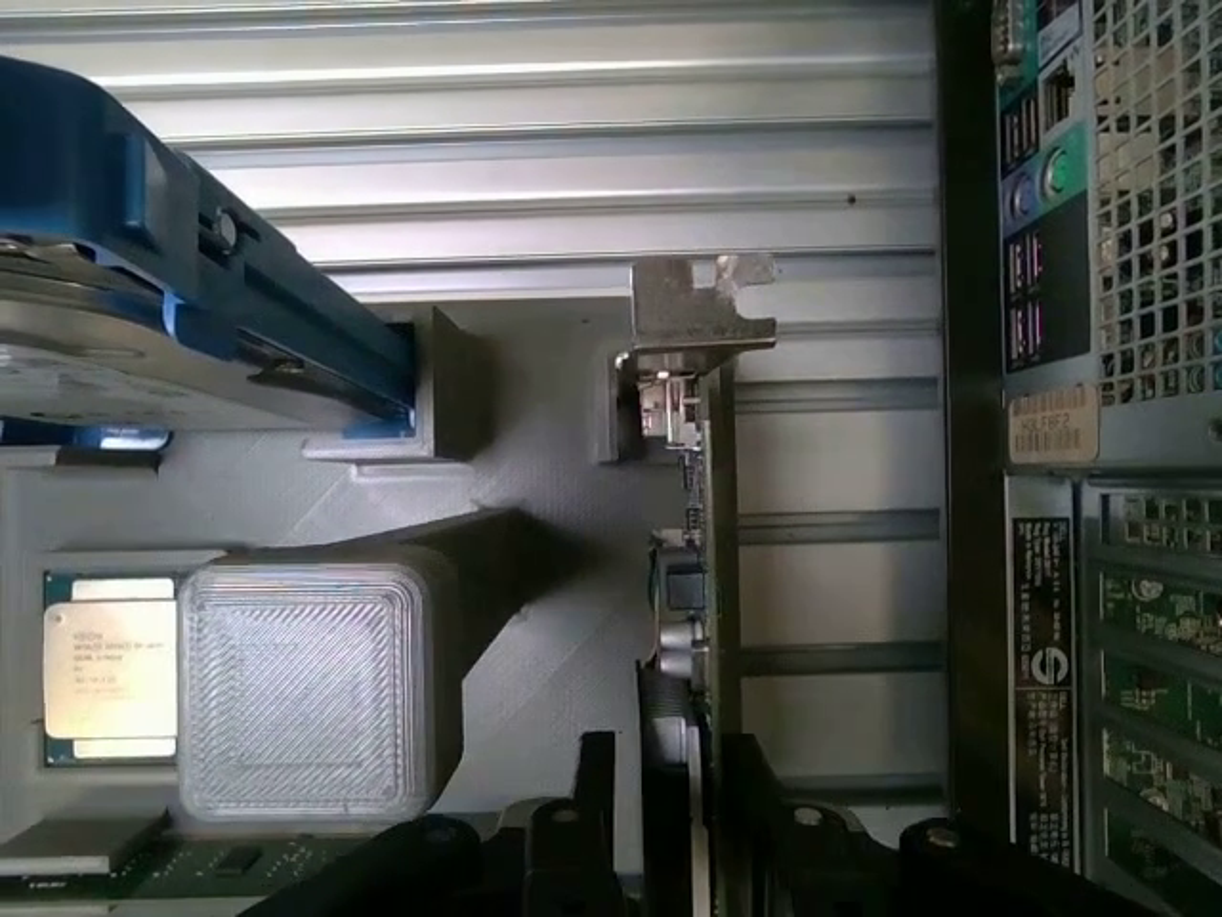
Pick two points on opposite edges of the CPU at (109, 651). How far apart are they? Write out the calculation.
Physical span ≈ 5.1 cm
Opposite edges: (109, 577), (109, 761)
Apparent span = 761 - 577 = 184 px
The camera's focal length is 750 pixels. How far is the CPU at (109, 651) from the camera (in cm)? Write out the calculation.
Depth = focal length * physical span / apparent span = 750 * 5.1 / 184 = 20.8 cm
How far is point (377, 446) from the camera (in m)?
0.184
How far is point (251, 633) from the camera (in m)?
0.079
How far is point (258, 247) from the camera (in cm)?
10.7
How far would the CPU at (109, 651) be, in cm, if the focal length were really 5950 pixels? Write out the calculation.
Depth = focal length * physical span / apparent span = 5950 * 5.1 / 184 = 164.9 cm
